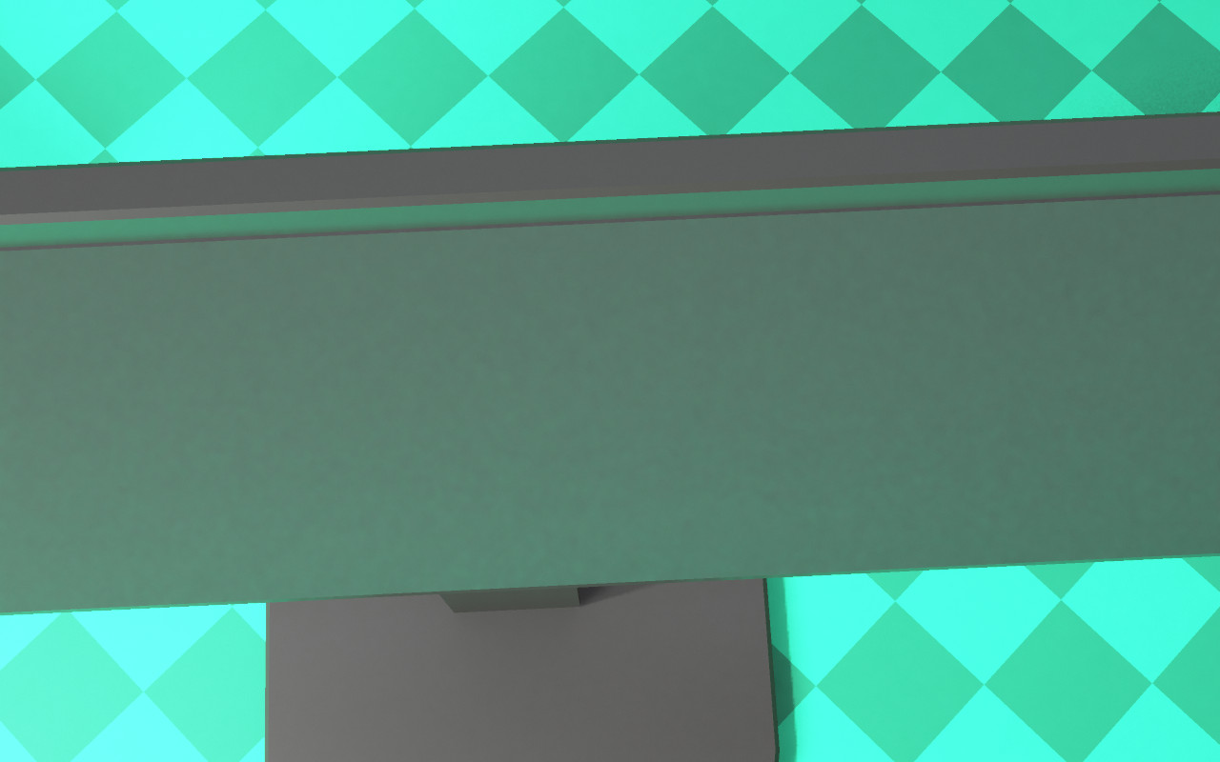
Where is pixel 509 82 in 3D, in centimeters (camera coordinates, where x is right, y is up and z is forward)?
(-4.9, 14.5, 75.8)

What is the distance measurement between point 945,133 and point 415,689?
0.513 meters

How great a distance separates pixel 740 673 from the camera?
67.3 cm

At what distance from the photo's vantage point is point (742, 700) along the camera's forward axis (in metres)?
0.670

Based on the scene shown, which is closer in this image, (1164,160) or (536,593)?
(1164,160)

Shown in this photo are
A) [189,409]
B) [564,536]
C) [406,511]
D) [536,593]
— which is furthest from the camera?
[536,593]

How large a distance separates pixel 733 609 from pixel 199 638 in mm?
235

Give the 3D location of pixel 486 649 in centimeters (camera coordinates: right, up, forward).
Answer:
(-5.4, -11.6, 67.6)

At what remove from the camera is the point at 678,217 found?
0.209 metres

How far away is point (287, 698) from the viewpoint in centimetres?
67.1

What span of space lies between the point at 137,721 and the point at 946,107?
469 millimetres

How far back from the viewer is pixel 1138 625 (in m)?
0.688

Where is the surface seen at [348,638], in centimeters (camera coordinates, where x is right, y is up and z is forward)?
(-11.4, -11.2, 67.7)

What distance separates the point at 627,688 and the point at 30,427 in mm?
411

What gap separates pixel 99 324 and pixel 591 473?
14.8 centimetres

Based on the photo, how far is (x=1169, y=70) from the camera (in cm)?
75.9

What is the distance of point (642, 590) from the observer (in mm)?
683

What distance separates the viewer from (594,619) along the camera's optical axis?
0.679 meters

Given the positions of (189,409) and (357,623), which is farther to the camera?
(357,623)

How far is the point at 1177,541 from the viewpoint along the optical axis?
51.3cm

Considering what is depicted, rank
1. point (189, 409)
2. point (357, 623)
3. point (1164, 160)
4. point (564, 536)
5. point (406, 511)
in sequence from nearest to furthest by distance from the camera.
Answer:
point (1164, 160) < point (189, 409) < point (406, 511) < point (564, 536) < point (357, 623)

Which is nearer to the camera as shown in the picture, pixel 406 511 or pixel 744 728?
pixel 406 511

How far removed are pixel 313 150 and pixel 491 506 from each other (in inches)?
15.60
